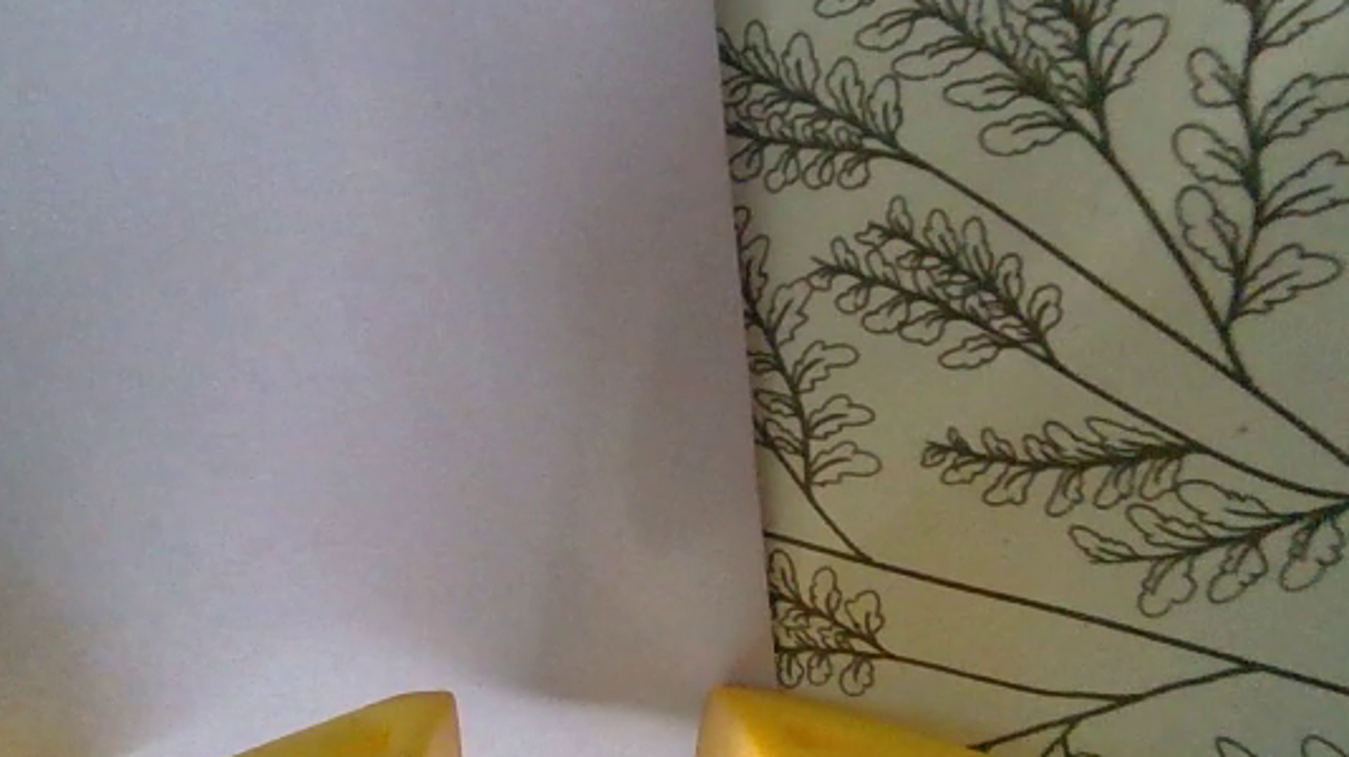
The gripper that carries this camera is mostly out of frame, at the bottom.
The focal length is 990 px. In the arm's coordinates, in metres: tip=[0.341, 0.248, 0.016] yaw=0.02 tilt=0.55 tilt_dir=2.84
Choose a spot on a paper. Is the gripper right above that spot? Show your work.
Paper: pixel (306, 140)
Spot straight below the gripper: (606, 719)
Error right in the picture ≈ -0.031 m
Error up in the picture ≈ 0.055 m
Picture right, in the arm's axes = (cos(yaw), sin(yaw)) = (cos(0.02), sin(0.02)) = (1.000, 0.020)
Picture up, in the arm's axes = (-sin(yaw), cos(yaw)) = (-0.020, 1.000)
Move = error right × picture right + error up × picture up = -0.031 × (1.000, 0.020) + 0.055 × (-0.020, 1.000) = (-0.032, 0.054) m
Goal = tip + move = (0.341, 0.248) + (-0.032, 0.054) = (0.309, 0.302) m
Distance to move = √((-0.032)² + 0.054²) = 0.063 m
Lined up (within 0.02 m)? 0.063 ≥ 0.02, so no
